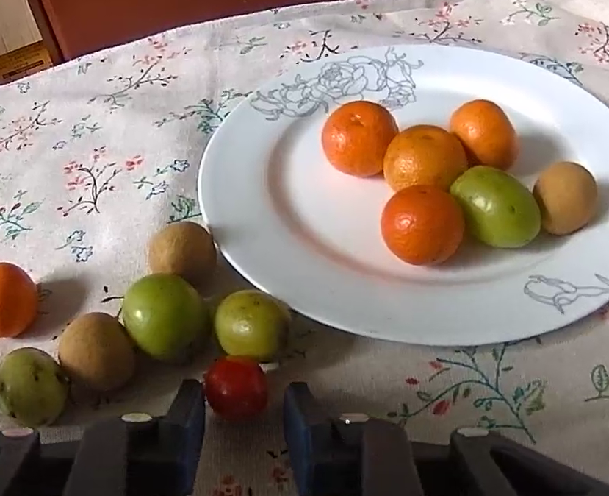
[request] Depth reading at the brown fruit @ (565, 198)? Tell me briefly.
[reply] Estimated at 19.0 cm.
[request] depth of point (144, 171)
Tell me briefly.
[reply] 27.2 cm, roughly.
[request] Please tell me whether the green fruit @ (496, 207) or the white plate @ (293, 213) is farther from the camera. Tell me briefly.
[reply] Looks like the white plate.
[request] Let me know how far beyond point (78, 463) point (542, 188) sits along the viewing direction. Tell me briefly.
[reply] 12.1 cm, approximately.
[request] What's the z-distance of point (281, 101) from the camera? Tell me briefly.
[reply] That's 28.0 cm.
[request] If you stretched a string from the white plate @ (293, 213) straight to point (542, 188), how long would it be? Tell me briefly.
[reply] Close to 10.2 cm.
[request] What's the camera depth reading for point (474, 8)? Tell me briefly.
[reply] The camera is 35.4 cm from point (474, 8).
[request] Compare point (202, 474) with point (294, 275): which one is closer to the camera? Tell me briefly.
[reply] Point (202, 474), by the look of it.
